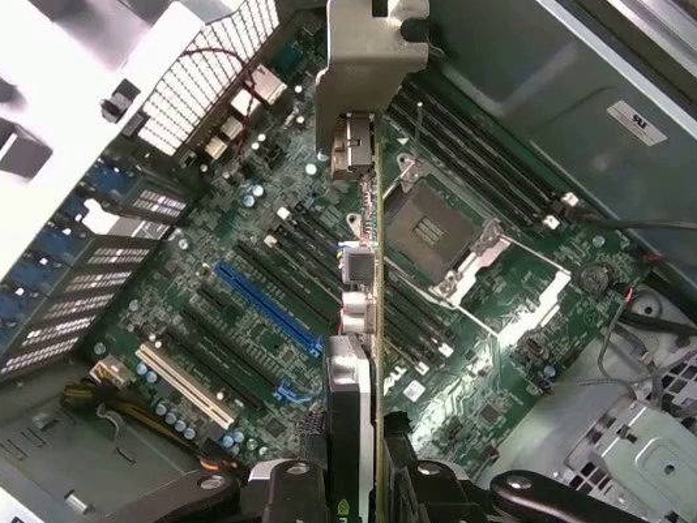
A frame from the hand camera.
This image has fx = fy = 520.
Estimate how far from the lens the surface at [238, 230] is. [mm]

around 370mm

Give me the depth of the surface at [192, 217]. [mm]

around 369mm

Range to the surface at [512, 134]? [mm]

around 375mm

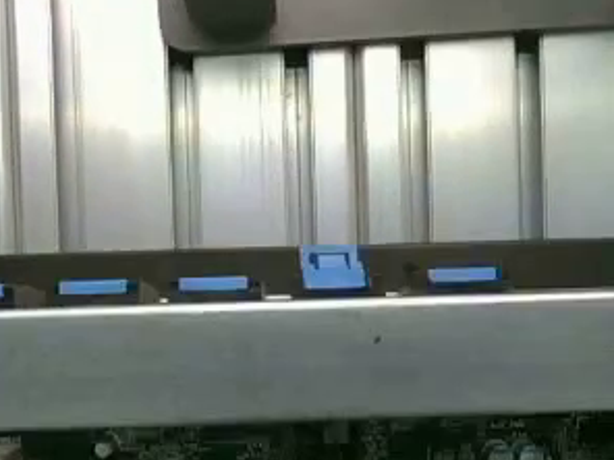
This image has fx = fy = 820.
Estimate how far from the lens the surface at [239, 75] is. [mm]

around 286mm

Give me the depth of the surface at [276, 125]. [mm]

around 285mm

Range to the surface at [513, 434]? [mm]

around 259mm

